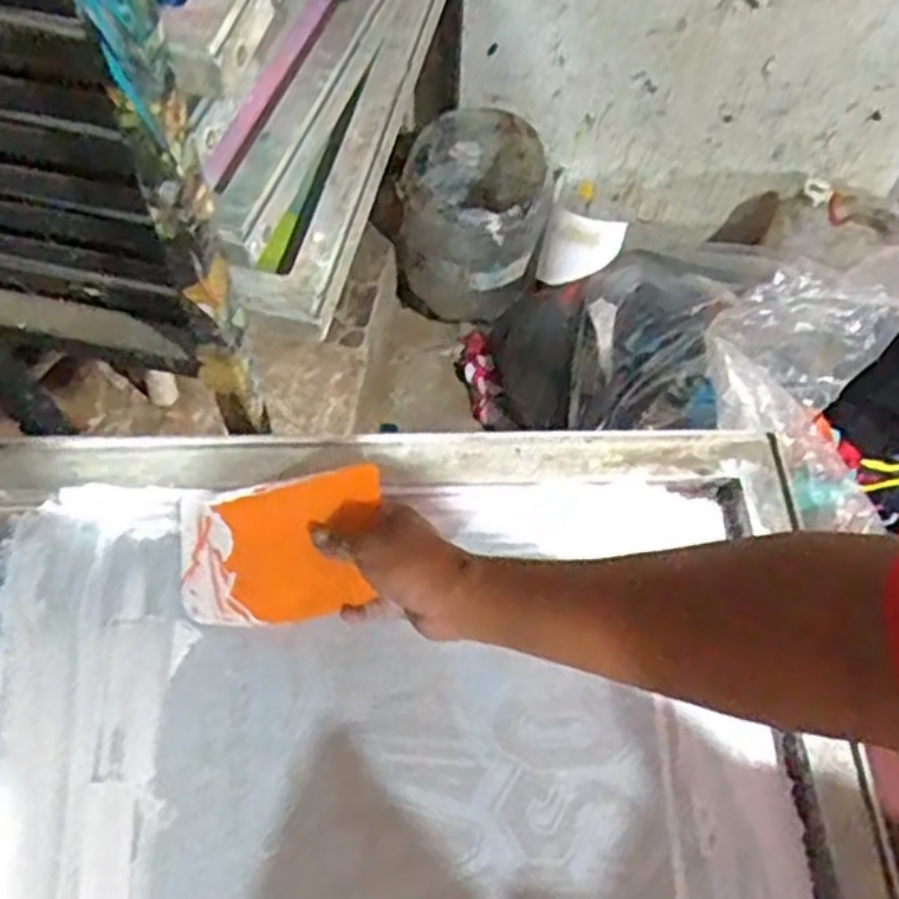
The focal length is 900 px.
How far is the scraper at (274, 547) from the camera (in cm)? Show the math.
Edges: (181, 540), (379, 500)
Real size ~ 13.6 cm
Apparent size = sqrt((379 - 181)**2 + (540 - 500)**2) = 202 px
Distance from the camera = focal length * real size / apparent size = 900 * 13.6 / 202 = 60.6 cm
